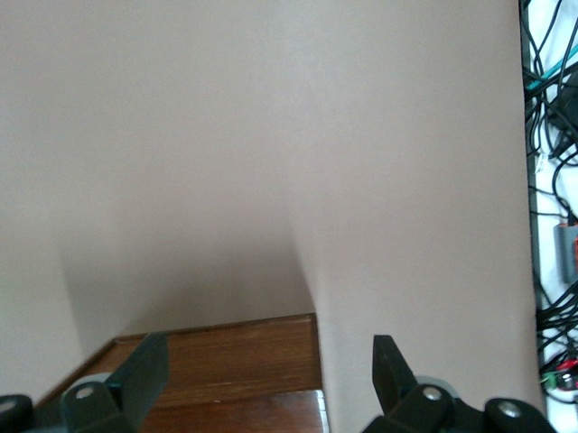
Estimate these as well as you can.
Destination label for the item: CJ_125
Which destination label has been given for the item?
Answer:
CJ_125
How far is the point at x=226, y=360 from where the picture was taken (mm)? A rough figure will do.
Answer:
456 millimeters
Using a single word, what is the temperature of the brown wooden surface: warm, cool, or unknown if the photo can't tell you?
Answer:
Unknown
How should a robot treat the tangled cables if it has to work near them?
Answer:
Move slowly around them and avoid snagging or pulling on any of them.
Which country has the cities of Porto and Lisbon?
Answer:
Porto and Lisbon are both in Portugal.
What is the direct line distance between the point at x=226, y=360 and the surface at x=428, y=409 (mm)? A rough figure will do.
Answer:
401 millimeters
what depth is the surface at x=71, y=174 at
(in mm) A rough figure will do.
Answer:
557 millimeters
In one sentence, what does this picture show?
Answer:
Two dark gripper fingers are at the bottom of a view of a plain beige surface, with brown wood at the lower left and a tangle of cables along the right edge.
